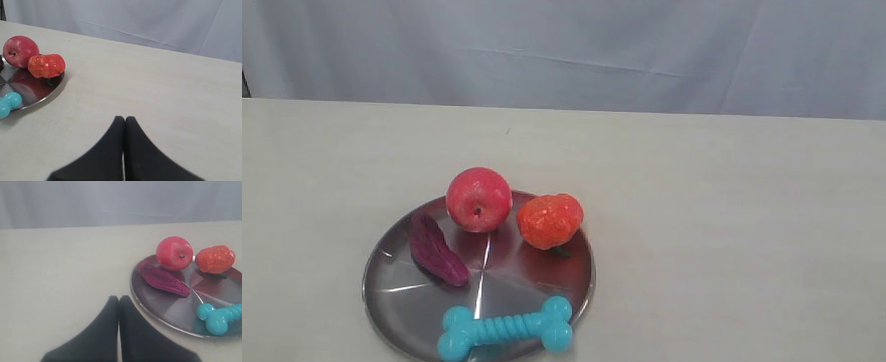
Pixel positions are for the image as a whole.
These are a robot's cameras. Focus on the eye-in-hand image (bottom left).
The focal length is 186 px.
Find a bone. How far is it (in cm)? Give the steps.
Location: (217, 318)
Opposite edges: (219, 308), (219, 335)
Apparent span = 335 - 308 = 27 px
True span ≈ 4.4 cm
Distance from the camera = focal length × true span / apparent span = 186 × 4.4 / 27 = 30.3 cm
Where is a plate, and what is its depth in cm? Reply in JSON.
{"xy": [151, 307], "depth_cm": 33.3}
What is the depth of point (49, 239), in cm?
57.2
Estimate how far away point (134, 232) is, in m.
0.622
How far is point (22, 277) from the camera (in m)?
0.411
